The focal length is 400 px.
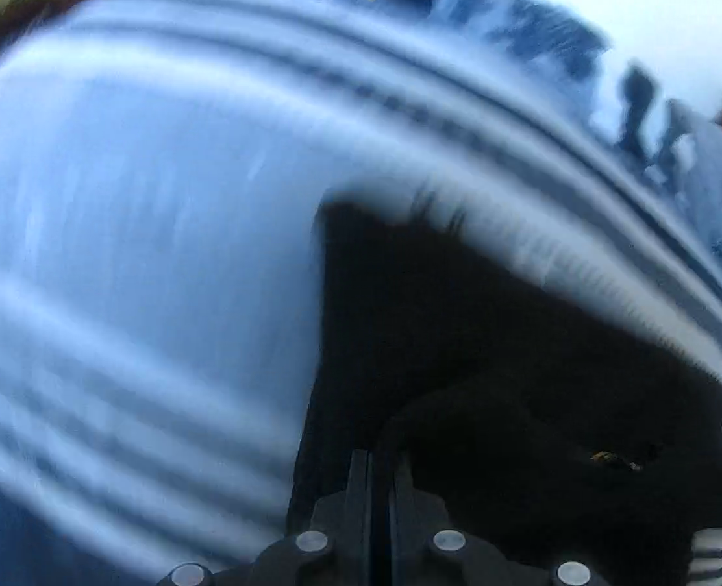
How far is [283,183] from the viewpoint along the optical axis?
0.263 metres

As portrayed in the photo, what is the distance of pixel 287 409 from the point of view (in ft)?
0.597

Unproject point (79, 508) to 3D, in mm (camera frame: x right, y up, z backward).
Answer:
(-125, -86, -122)

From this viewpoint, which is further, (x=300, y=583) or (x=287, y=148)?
(x=287, y=148)

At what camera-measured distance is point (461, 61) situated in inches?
22.29

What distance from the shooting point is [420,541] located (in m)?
0.070

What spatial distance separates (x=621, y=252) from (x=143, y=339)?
49.2cm

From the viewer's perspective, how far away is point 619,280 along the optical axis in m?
0.371

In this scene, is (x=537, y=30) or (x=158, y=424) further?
(x=537, y=30)

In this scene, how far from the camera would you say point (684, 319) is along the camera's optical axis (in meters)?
0.418

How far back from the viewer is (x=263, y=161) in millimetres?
269

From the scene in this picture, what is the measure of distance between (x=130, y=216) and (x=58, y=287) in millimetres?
61

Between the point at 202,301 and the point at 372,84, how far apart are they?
1.068 ft

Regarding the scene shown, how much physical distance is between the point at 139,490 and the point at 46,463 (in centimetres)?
4.9

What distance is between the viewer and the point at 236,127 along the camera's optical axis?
283mm

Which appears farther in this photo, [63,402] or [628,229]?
[628,229]

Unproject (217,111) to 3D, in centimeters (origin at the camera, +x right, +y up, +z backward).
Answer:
(-11.7, 15.2, -28.8)
